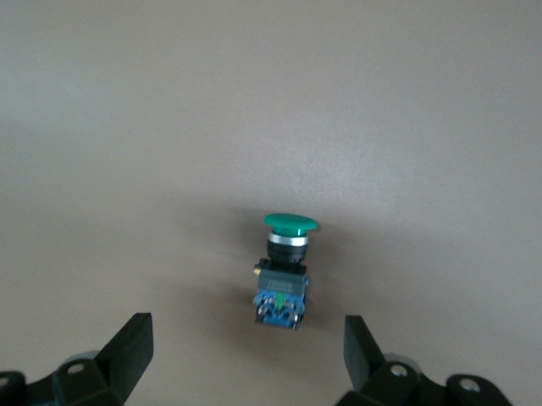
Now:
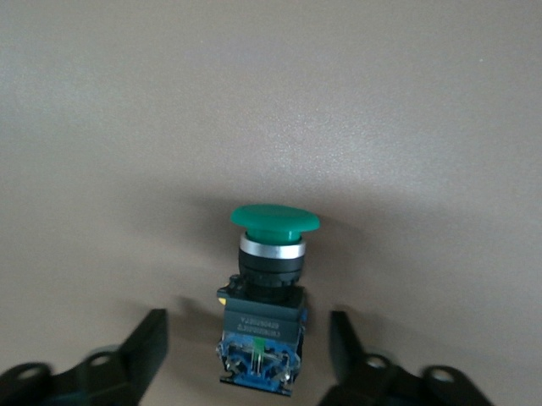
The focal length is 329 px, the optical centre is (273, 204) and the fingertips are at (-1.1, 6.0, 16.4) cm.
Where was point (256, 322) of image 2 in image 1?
[278, 284]
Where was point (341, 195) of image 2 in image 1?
[338, 211]
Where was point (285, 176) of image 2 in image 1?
[295, 195]
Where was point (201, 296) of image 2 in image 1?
[233, 276]
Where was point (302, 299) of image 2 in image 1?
[306, 272]
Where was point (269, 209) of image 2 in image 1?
[286, 215]
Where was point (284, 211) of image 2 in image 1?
[295, 217]
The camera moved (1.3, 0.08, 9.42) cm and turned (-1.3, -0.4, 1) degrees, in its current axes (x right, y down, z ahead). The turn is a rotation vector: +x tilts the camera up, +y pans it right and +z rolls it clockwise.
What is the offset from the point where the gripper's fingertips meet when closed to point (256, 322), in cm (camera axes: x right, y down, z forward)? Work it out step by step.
In image 1: (278, 284)
Lens distortion: small
Without the rotation = (278, 284) rotated by (1.3, 0.4, -1) degrees = (282, 276)
Parallax in y = 276 − 322 = -46 px
Pixels from centre = 276 − 204 = 72 px
Depth = (focal length × move down − pixels from centre × move ahead) / parallax = (329 × 0.08 − 72 × 9.42) / (-46) = (26.32 − 678.24) / (-46) = -651.92 / (-46) = 14.2 cm
Right of the camera = (x − centre x) × depth / focal length = (256 − 273) × 14.2 / 329 = -0.7 cm
Down from the camera = (y − centre y) × depth / focal length = (322 − 204) × 14.2 / 329 = 5.1 cm
Offset = (right, down, depth) − fingertips = (-0.7, 5.1, 14.2) − (-1.1, 6.0, 16.4) = (0.4, -0.9, -2.2) cm
Would closing now pinch that exact spot? maybe
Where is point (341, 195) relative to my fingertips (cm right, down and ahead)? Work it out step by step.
In image 1: (338, 211)
Lens distortion: small
Without the rotation = (338, 211) rotated by (1.3, 0.4, -1) degrees = (340, 202)
Parallax in y = 202 − 195 = 7 px, too small to triangulate
Estimated depth ≈ 16.0 cm
Right of the camera = (x − centre x) × depth / focal length = (341 − 273) × 16.0 / 329 = 3.3 cm
Down from the camera = (y − centre y) × depth / focal length = (195 − 204) × 16.0 / 329 = -0.4 cm
Offset = (right, down, depth) − fingertips = (3.3, -0.4, 16.0) − (-1.1, 6.0, 16.4) = (4.4, -6.4, -0.4) cm
Would closing now pinch that exact spot? no
